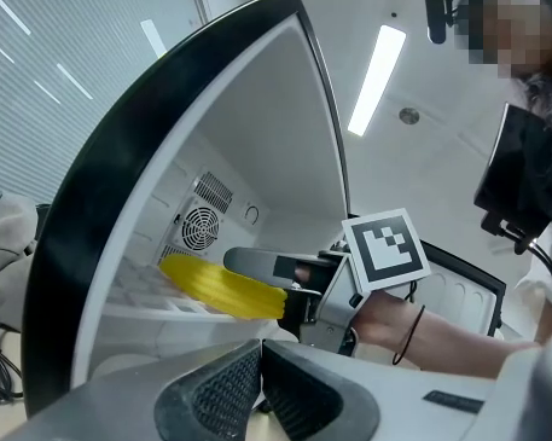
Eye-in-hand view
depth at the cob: 18.0cm.
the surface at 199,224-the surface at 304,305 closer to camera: The surface at 304,305.
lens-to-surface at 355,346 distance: 14.3cm.
